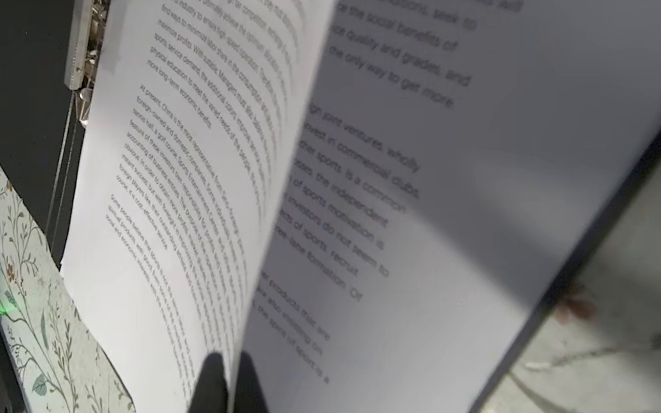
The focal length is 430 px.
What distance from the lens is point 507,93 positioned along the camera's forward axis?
116 millimetres

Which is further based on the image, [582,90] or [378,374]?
[378,374]

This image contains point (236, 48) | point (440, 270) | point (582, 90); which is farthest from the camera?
point (236, 48)

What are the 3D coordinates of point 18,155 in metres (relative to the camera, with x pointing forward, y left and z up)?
(0.296, 0.248, 0.035)

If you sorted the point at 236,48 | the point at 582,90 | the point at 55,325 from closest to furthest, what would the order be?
1. the point at 582,90
2. the point at 236,48
3. the point at 55,325

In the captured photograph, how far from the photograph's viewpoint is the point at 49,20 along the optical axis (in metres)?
0.245

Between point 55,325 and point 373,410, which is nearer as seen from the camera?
point 373,410

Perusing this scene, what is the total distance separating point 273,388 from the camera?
0.575 ft

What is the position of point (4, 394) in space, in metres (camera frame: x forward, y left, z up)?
(0.346, 0.281, -0.155)

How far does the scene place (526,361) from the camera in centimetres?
13.0

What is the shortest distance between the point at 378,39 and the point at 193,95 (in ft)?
0.284

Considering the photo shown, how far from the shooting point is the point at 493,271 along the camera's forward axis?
4.98 inches

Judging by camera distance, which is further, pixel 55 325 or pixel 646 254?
pixel 55 325

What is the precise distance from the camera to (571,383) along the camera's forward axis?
0.411ft

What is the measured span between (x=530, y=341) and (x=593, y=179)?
0.041 meters

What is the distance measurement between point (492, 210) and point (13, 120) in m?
0.345

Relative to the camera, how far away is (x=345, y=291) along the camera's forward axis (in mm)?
151

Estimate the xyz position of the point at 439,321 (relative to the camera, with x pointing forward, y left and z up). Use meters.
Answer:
(0.137, -0.028, -0.029)

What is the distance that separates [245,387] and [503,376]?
75 millimetres

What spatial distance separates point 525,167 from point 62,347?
311mm

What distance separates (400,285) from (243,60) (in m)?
0.092

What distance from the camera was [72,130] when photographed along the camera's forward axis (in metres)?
0.242

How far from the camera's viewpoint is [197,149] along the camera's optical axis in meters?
0.180
